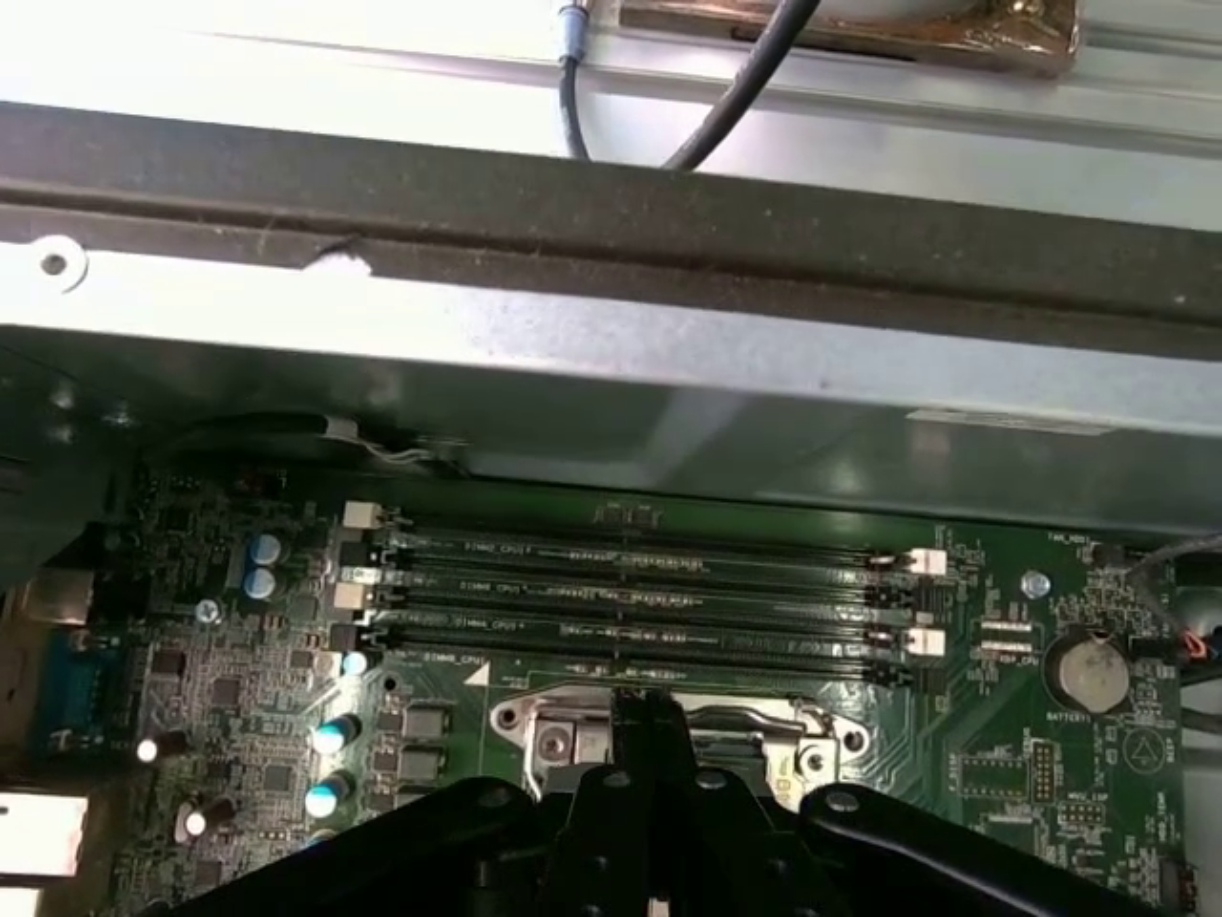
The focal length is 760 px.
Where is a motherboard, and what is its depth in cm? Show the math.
Pixel: (316, 648)
Opposite edges: (46, 692), (1176, 677)
Apparent span = √((1176 − 46)² + (692 − 677)²) = 1130 px
Real span ≈ 30.8 cm
Depth = focal length × real span / apparent span = 760 × 30.8 / 1130 = 20.7 cm
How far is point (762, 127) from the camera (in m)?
0.26
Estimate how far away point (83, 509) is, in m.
0.16
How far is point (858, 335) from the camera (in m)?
0.07
